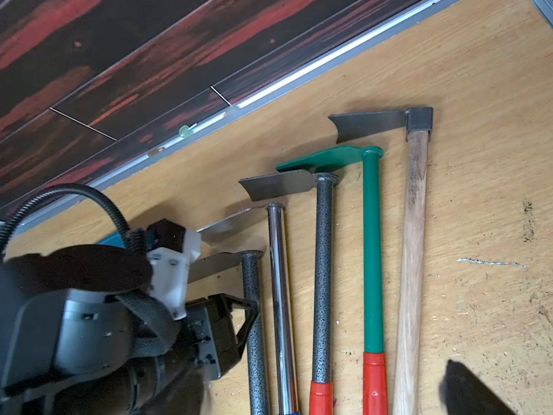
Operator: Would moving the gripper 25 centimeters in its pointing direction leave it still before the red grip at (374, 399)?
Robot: No.
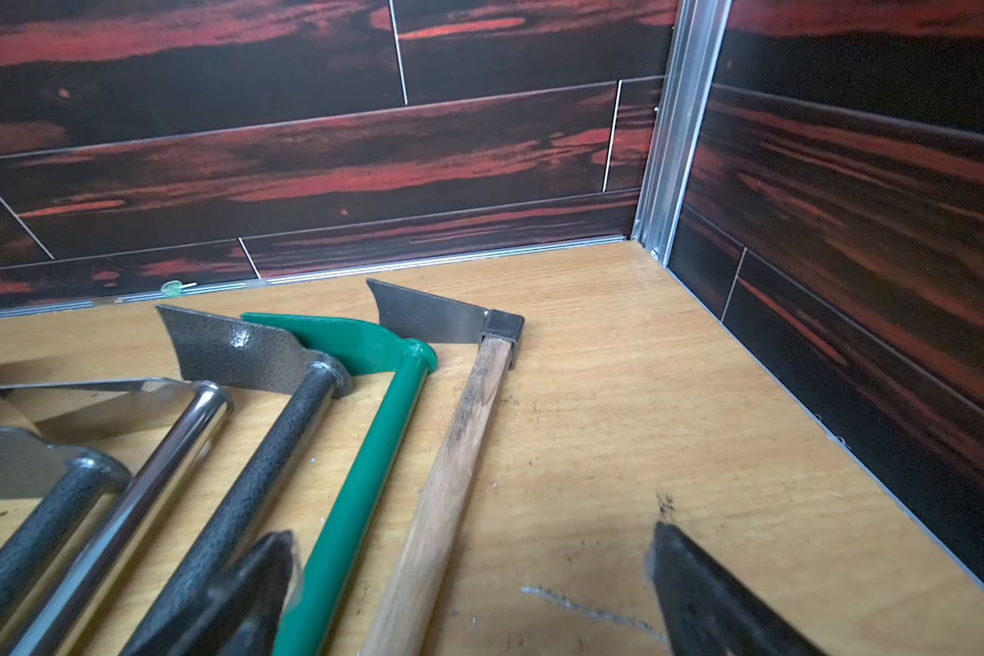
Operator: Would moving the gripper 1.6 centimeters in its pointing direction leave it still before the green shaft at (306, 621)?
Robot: Yes.
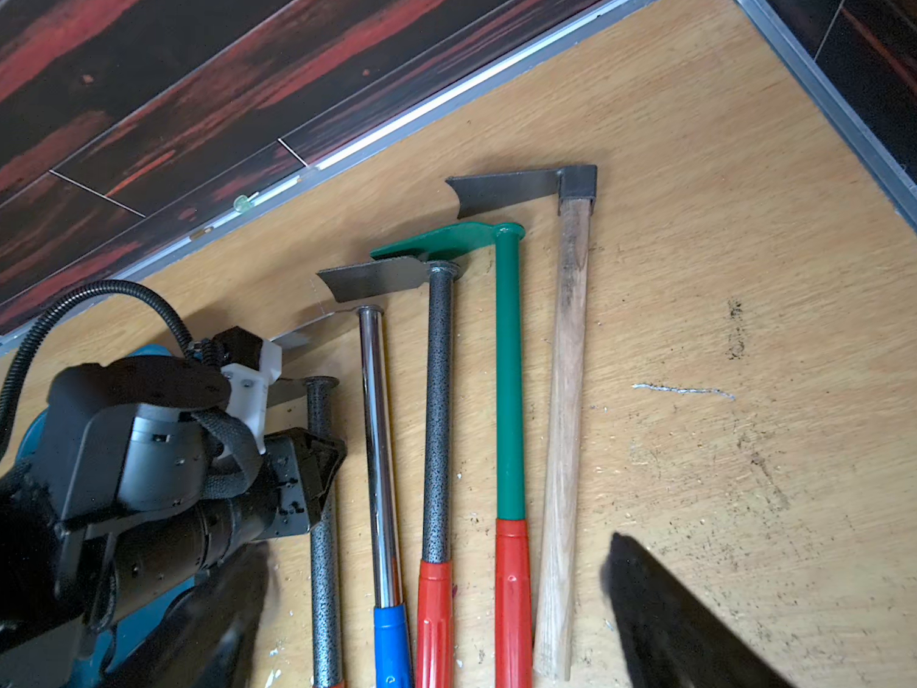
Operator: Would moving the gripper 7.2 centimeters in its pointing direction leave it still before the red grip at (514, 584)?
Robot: Yes.
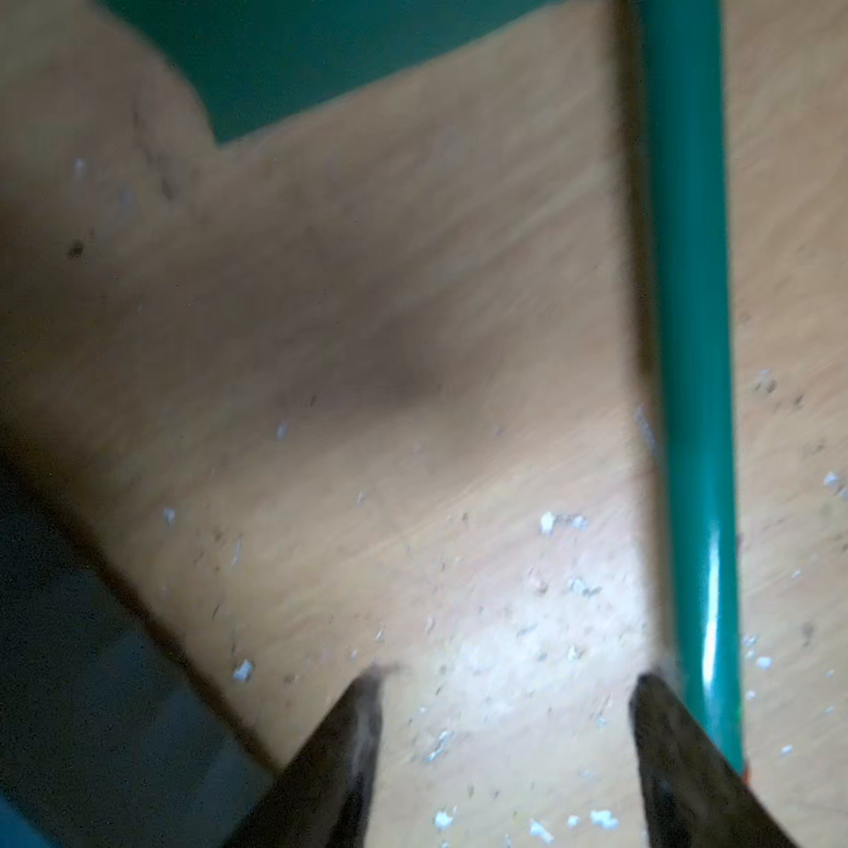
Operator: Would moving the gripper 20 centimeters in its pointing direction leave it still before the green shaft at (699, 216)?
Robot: No.
